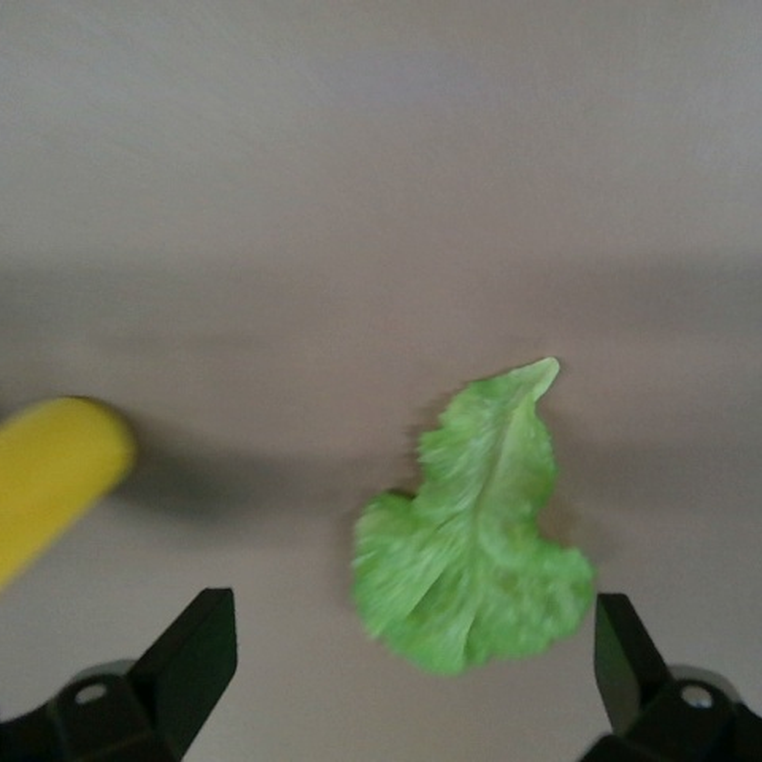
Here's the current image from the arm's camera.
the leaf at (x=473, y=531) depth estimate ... 28.6 centimeters
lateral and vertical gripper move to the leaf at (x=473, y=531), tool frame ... right 1.8 centimeters and down 2.3 centimeters
